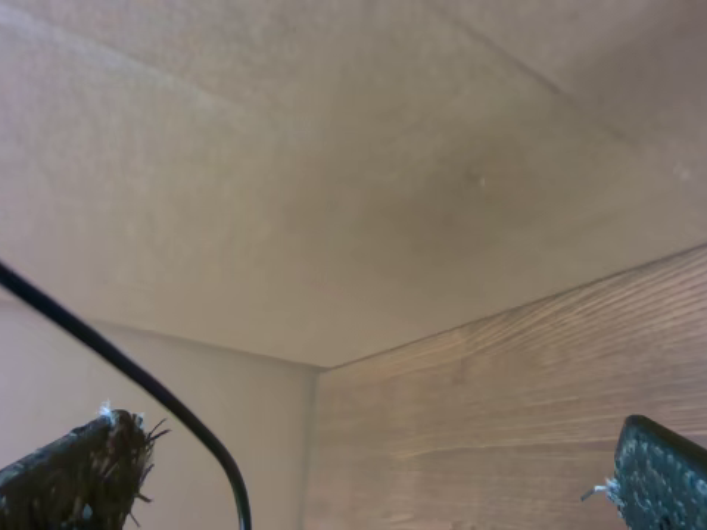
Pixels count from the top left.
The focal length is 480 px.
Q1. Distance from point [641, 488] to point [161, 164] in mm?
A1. 388 millimetres

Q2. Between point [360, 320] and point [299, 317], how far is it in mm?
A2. 94 millimetres

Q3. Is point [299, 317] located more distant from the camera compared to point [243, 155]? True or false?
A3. True

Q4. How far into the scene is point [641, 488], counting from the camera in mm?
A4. 82 millimetres

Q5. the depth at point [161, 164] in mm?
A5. 390 millimetres

